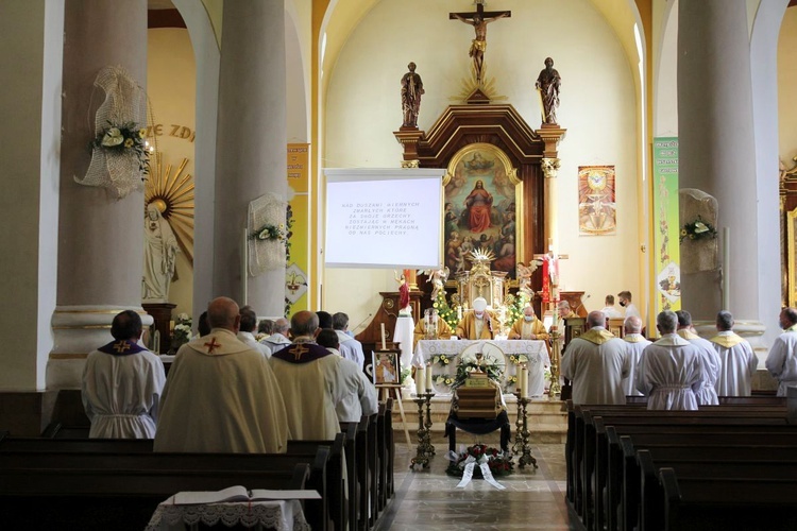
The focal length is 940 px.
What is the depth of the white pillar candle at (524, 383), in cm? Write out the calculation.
Endpoints: (524, 363), (524, 399)
True span ~ 37.3 cm
Span in pixels = 399 - 363 = 36 px
Distance = focal length * true span / span in pixels = 940 * 37.3 / 36 = 973.9 cm
